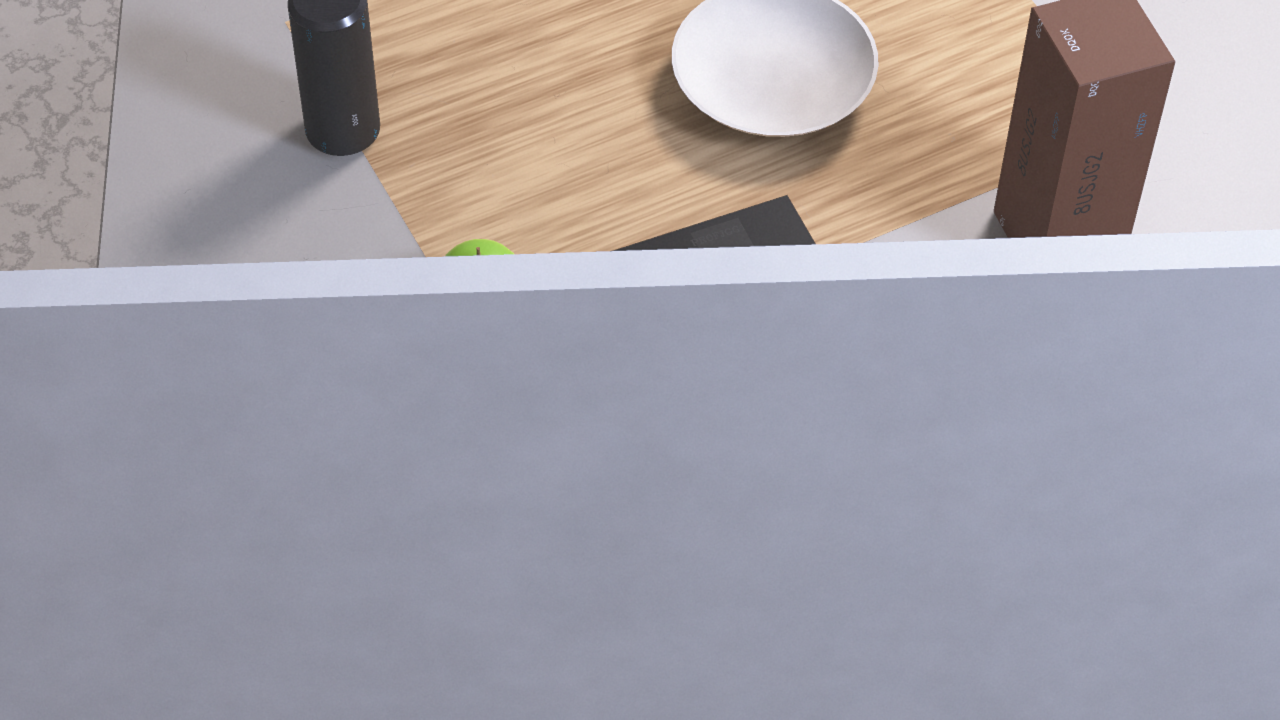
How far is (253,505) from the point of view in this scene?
1.254 metres

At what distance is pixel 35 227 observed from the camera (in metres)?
2.945

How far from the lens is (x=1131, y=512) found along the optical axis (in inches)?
51.11

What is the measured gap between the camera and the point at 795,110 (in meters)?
1.870

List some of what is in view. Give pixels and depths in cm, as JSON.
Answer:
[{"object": "can", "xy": [335, 74], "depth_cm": 177.3}, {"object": "bowl", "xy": [775, 63], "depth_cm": 189.6}]

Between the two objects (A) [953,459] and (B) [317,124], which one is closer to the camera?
(A) [953,459]

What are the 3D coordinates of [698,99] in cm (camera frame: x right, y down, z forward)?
(4.1, -18.4, 185.4)

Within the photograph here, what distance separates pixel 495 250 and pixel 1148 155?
0.429 meters

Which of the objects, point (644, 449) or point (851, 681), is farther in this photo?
point (851, 681)

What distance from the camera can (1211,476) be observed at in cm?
127.5

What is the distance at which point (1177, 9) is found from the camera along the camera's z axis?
1938 millimetres

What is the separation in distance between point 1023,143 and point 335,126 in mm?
470

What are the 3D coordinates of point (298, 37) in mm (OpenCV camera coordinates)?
(-228, -215, 1755)

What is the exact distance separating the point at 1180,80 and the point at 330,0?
614mm

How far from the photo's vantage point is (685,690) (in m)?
1.421

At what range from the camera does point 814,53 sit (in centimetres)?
190.2

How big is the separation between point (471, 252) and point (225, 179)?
0.215 m

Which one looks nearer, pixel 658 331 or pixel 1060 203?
pixel 658 331
